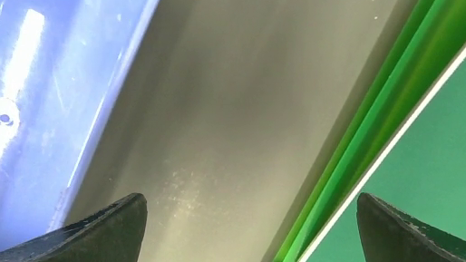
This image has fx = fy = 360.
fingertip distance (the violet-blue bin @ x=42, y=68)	10.3 cm
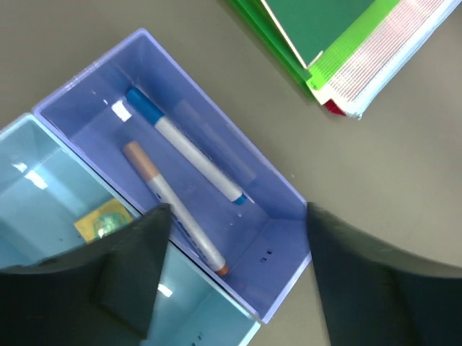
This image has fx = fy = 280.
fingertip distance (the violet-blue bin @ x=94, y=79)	10.6 cm
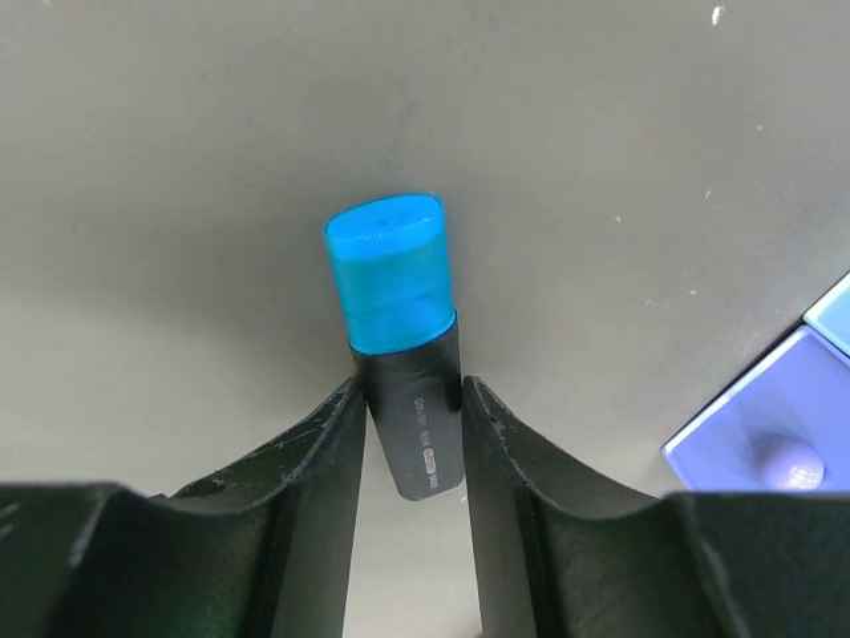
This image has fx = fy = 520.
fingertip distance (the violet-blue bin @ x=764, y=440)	13.0 cm
